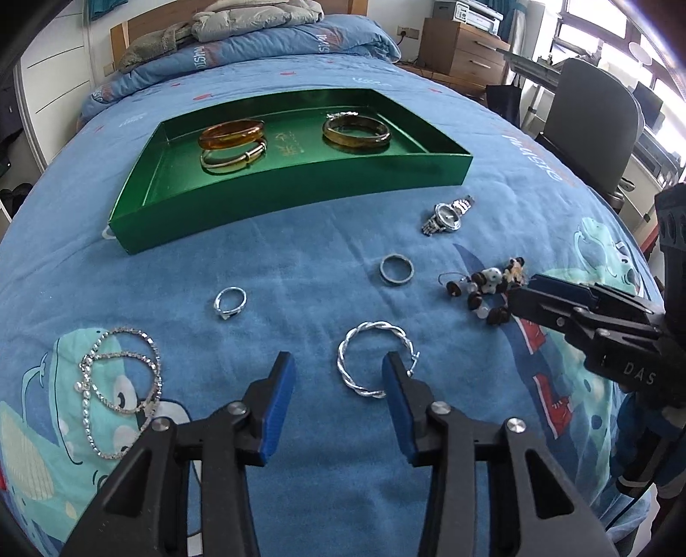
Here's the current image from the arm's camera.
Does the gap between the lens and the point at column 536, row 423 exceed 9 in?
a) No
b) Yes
a)
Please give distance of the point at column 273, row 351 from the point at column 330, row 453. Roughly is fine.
2 in
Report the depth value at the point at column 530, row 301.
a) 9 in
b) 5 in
b)
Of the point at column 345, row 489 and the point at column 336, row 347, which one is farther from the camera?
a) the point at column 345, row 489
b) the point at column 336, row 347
b)
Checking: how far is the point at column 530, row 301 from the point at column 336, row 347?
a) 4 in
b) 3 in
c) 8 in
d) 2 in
a)
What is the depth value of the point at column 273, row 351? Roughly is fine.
5 in
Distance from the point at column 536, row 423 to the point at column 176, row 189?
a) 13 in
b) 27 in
a)
